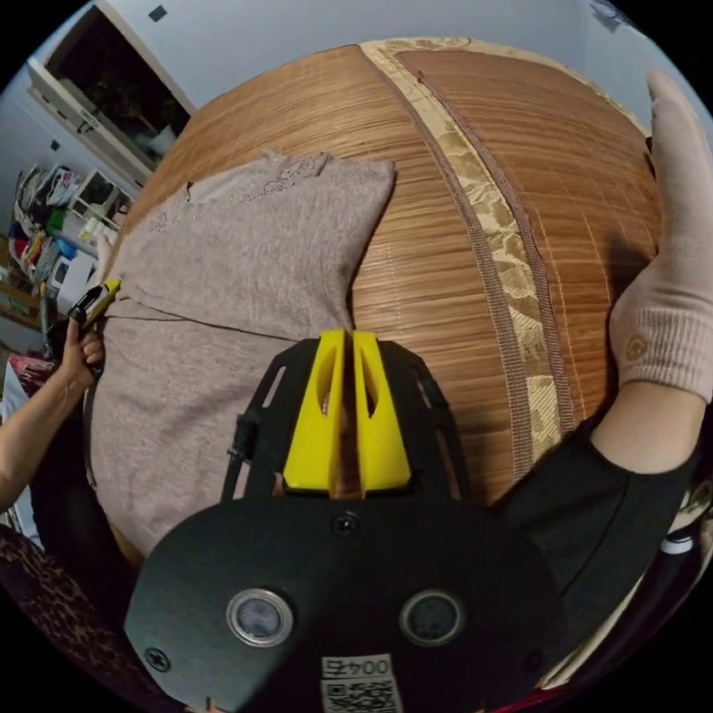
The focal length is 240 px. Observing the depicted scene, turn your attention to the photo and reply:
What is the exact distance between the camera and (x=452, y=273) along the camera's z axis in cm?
18.9

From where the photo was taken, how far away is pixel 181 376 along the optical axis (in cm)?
24.2

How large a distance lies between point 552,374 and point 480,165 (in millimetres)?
242

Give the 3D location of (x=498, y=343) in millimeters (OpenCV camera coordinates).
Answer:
(113, -9, 169)

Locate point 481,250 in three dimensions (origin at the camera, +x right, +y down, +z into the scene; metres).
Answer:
(0.113, -0.094, 0.185)

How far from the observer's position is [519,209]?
18.1cm

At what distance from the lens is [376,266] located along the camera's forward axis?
0.683 feet

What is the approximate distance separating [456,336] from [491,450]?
92 millimetres

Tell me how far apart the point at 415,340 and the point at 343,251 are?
104 millimetres

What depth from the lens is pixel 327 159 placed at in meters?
0.255

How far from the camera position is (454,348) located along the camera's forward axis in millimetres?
177

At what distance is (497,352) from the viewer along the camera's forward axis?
16.9 centimetres

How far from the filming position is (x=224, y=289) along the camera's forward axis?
246mm

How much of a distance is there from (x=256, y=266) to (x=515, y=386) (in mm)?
275

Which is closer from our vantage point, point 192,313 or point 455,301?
point 455,301

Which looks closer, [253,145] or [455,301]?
[455,301]

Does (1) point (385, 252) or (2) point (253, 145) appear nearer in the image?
(1) point (385, 252)

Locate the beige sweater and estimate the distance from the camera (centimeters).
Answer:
(239, 269), 24.5 centimeters
